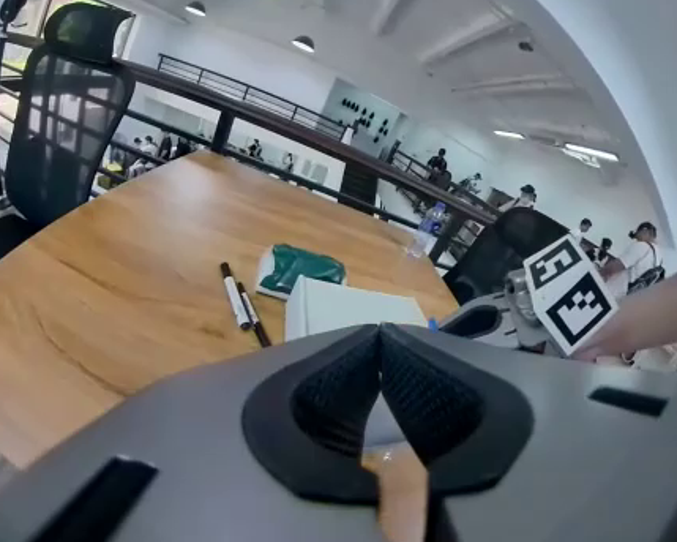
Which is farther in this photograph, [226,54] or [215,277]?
[226,54]

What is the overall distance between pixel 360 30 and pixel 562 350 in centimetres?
728.9

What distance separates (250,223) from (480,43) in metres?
5.305

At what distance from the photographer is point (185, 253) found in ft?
1.505

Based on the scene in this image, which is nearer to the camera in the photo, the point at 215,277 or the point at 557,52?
the point at 215,277

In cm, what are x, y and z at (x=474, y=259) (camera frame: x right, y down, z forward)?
(60.8, -2.9, 96.6)

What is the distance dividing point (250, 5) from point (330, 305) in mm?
8039

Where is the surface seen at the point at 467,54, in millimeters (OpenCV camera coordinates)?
(2655, -4516, 3162)

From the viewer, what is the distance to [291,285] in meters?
0.453

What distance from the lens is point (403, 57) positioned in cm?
452.1

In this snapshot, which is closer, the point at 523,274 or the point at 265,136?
the point at 523,274

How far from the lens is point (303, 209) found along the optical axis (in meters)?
0.834

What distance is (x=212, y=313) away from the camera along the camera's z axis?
0.396 metres

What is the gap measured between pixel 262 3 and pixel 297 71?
6.992 ft

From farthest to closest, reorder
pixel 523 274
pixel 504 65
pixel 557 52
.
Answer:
pixel 504 65, pixel 557 52, pixel 523 274

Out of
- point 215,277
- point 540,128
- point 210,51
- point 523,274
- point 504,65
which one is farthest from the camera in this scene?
point 210,51

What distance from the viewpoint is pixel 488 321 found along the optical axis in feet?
0.819

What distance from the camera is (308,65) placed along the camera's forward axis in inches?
197.23

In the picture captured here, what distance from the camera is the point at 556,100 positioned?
259.9cm

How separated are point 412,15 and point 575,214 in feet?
19.775

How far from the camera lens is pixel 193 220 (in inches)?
21.18

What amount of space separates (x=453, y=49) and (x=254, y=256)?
5642 millimetres

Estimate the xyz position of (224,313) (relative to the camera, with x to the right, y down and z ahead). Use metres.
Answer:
(-0.194, 0.078, 0.408)
